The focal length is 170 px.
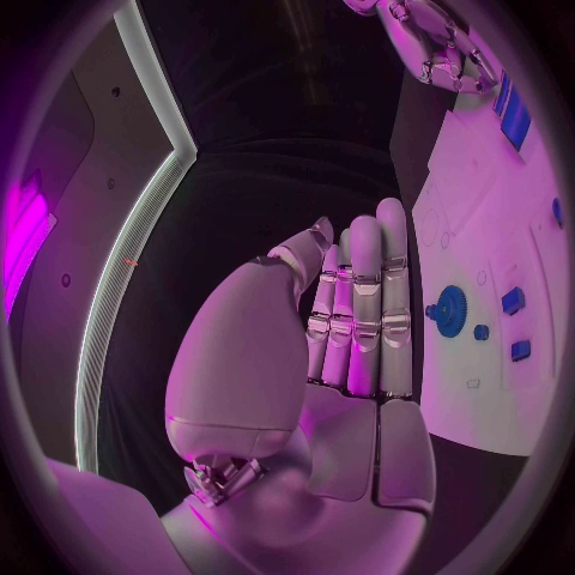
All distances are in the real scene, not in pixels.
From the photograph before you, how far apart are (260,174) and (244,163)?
8.81 inches

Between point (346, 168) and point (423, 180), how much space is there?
1.877ft

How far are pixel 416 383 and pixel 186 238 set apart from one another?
1261 mm

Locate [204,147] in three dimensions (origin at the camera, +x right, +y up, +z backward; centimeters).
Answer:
(-96.8, 126.7, -143.6)

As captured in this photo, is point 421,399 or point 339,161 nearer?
point 421,399

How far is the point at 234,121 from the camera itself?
3.471ft

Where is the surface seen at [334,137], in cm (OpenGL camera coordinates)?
(27.2, 73.3, -80.8)

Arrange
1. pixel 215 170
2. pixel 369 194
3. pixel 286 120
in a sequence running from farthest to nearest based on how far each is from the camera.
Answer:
pixel 215 170, pixel 286 120, pixel 369 194

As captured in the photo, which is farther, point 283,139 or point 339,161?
point 283,139

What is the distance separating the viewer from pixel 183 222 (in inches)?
40.97

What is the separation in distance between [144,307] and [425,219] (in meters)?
1.465

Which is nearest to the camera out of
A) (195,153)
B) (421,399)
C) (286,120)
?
(421,399)

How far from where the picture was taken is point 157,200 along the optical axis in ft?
4.082

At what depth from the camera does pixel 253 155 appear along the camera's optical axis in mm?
1027

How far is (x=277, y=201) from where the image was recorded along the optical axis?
804 millimetres

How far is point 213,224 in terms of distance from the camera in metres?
0.907

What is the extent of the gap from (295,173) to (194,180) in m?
1.037

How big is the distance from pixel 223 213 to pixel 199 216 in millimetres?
240

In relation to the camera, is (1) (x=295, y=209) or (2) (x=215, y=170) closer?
(1) (x=295, y=209)

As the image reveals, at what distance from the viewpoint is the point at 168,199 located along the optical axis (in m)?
1.333

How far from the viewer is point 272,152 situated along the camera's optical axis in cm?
96.2

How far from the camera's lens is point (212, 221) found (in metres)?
0.924

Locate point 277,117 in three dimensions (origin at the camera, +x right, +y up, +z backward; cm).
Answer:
(-8.6, 92.6, -88.0)
